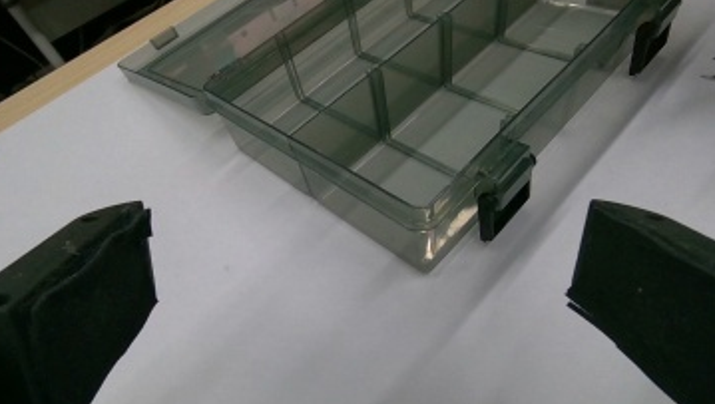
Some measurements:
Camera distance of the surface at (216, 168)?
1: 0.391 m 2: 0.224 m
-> 2
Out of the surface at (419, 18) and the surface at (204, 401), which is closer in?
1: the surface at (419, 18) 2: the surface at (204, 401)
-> 2
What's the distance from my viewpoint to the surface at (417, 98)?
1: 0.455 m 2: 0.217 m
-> 2
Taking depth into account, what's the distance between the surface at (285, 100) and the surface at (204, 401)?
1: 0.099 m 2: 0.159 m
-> 2
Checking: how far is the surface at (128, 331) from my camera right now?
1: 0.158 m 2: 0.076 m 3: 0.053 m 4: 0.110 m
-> 2
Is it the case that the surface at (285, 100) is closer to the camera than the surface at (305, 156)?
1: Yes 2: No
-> 2
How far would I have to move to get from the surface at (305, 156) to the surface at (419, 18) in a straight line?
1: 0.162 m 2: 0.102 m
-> 1
